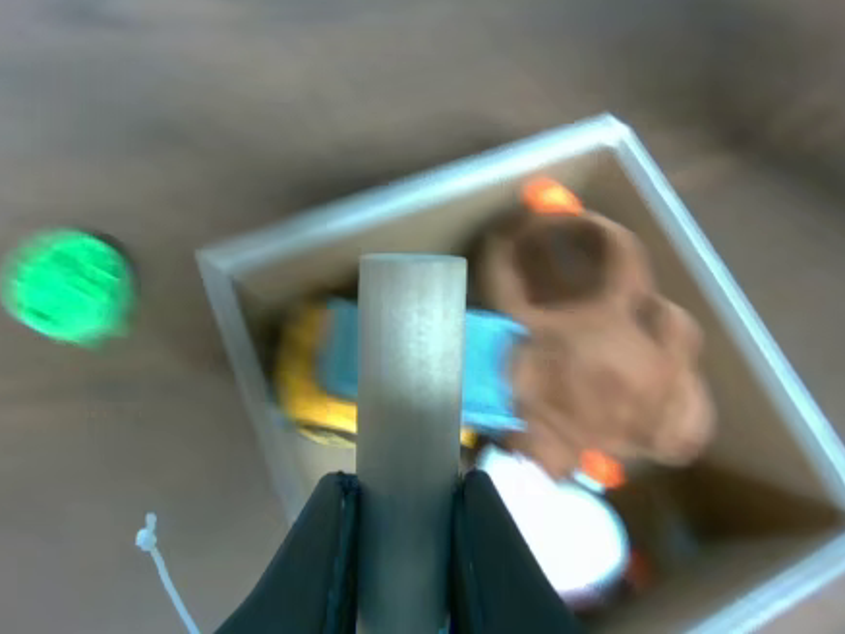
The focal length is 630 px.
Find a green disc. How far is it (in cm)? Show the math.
Pixel: (68, 283)
Endpoints: (50, 337), (85, 233)
Apparent size = sqrt((85 - 50)**2 + (337 - 233)**2) = 110 px
Actual size ~ 5.3 cm
Distance = focal length * actual size / apparent size = 630 * 5.3 / 110 = 30.4 cm
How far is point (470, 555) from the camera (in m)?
0.070
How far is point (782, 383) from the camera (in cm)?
23.8
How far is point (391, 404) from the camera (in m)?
0.085
